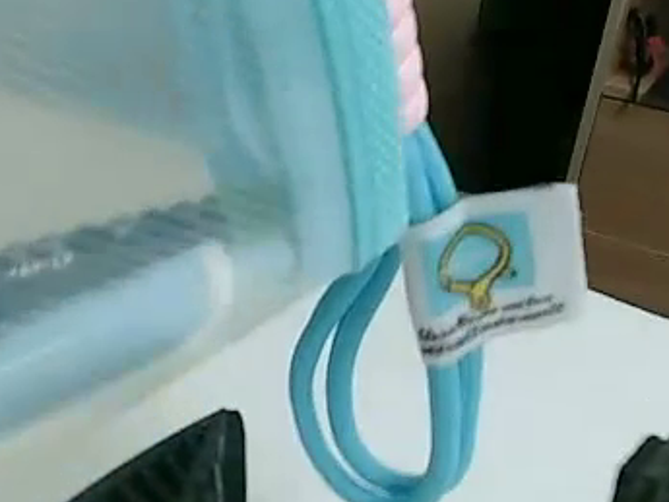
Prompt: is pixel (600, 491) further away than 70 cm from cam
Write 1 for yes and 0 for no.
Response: 0

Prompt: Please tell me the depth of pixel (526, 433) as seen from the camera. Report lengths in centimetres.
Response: 39.4 cm

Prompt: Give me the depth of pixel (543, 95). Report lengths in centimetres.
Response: 163.2 cm

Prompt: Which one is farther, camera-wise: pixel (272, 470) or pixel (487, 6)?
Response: Pixel (487, 6)

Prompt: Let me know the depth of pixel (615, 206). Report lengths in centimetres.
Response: 116.1 cm

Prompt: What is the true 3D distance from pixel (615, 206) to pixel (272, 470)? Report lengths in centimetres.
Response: 89.9 cm

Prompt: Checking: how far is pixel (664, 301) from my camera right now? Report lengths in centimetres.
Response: 117.7 cm

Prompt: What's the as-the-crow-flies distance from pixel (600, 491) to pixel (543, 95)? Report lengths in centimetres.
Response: 135.0 cm

